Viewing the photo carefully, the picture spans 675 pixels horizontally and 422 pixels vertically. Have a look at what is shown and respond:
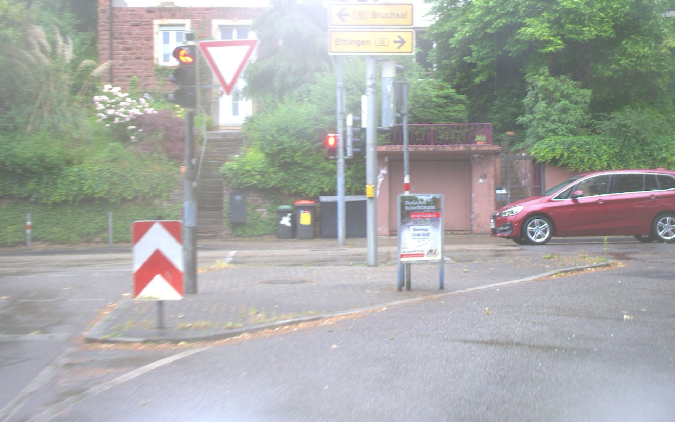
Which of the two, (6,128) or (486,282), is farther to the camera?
(6,128)

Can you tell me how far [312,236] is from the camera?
1170 cm

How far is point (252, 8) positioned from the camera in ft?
136

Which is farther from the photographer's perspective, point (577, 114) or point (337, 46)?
point (577, 114)

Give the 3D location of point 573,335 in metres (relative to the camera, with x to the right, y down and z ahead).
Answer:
(2.29, 1.22, 11.56)

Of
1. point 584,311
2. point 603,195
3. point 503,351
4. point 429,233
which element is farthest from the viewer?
point 603,195

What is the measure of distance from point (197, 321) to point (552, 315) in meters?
3.87

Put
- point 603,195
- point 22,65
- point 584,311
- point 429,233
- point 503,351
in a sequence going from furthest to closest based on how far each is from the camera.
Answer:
point 22,65 → point 603,195 → point 429,233 → point 584,311 → point 503,351

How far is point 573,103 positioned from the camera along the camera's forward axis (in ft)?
111

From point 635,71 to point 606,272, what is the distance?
18613 mm

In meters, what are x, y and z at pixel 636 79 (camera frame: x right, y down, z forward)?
(9.05, -3.80, 36.14)

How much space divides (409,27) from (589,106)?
15.6m

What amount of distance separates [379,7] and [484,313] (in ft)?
26.0

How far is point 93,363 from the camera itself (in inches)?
449

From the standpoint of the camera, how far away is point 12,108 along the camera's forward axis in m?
35.3

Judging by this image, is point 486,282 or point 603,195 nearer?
point 486,282

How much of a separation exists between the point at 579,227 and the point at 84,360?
52.4 ft

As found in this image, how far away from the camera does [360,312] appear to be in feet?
43.3

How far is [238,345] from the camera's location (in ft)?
37.6

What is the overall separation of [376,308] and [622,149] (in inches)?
824

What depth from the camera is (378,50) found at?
64.2ft

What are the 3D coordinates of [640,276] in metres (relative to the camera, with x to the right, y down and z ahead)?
(4.34, 0.98, 17.13)

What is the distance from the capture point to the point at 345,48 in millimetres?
19553
